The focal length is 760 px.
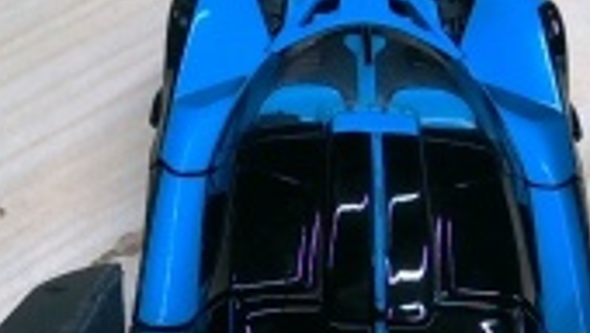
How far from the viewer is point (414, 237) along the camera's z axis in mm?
82

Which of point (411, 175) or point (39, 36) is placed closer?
point (411, 175)

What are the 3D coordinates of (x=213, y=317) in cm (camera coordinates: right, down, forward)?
(-0.9, 1.6, 8.0)

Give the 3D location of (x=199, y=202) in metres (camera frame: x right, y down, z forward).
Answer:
(-0.012, 0.005, 0.094)

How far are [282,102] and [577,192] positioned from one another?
39 mm

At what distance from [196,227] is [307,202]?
1.5 centimetres

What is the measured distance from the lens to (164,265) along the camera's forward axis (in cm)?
8.9

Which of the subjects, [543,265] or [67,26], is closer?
[543,265]

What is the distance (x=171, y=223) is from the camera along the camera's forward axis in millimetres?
93

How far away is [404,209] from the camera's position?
0.084 metres

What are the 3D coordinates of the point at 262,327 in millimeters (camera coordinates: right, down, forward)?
(-3, 17, 78)

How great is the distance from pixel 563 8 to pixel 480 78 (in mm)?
73

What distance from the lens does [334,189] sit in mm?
86

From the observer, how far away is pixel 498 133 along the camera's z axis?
9.6 centimetres

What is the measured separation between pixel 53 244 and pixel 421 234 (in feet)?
0.264

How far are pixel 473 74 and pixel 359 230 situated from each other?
0.035 m

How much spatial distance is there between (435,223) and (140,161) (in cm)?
7.9

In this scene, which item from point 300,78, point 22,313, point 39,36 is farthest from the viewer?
point 39,36

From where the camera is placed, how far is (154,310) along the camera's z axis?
3.40 inches

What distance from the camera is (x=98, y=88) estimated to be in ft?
0.526

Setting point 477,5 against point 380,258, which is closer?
point 380,258

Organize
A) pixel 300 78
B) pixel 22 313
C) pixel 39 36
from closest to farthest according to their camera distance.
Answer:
pixel 22 313 → pixel 300 78 → pixel 39 36

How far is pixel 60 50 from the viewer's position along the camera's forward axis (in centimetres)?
16.8
